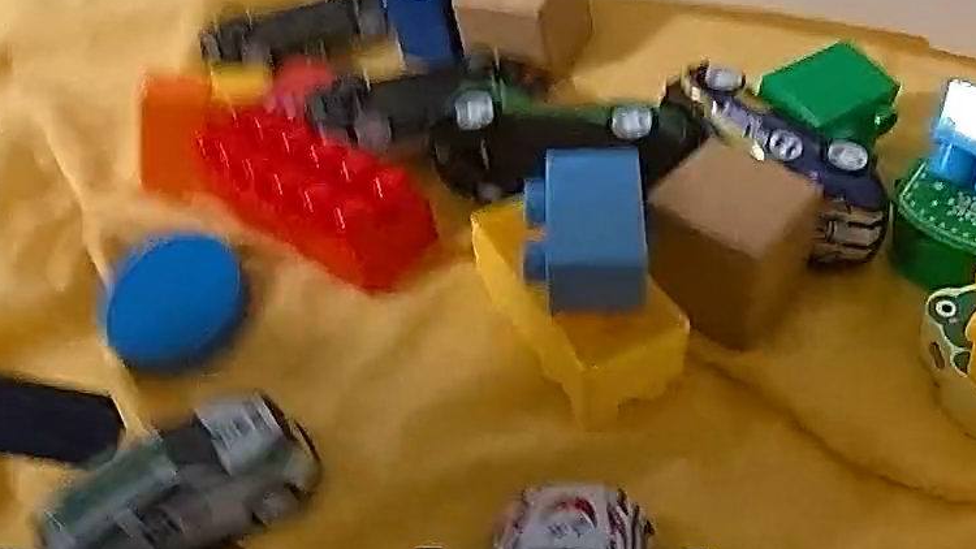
1. With fingers that open to 0.06 metres, is the green box at <832, 91> narrow enough for the gripper to close around it? (yes/no)
Yes.
2. answer left or right: which way must the green box at <832, 91> move to be horizontally centred in the image?
left
